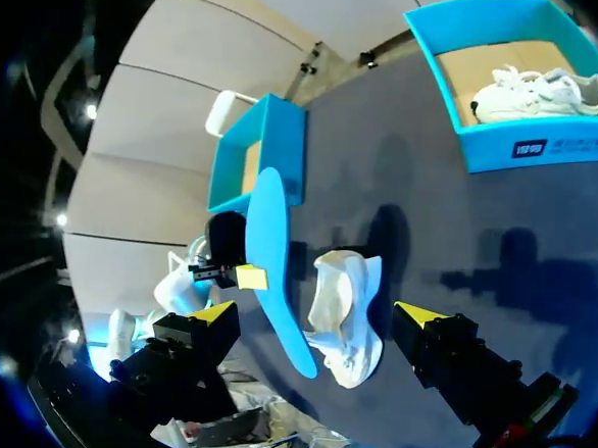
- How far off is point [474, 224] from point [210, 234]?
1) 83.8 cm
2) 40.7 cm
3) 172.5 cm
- 2) 40.7 cm
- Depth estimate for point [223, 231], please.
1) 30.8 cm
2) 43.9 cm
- 1) 30.8 cm
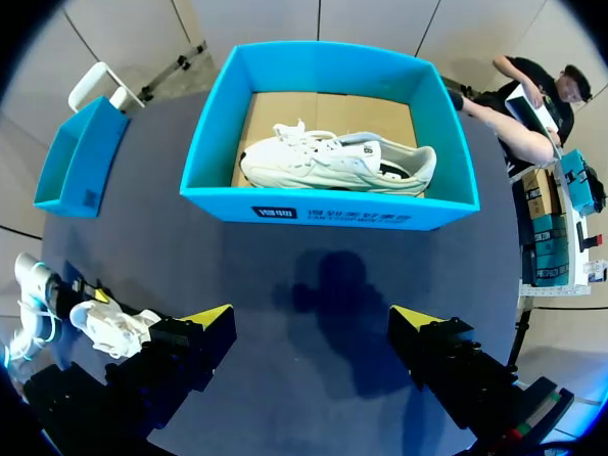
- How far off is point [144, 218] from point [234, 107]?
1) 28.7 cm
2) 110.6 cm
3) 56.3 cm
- 1) 28.7 cm
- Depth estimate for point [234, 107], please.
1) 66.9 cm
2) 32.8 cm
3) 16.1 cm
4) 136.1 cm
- 2) 32.8 cm
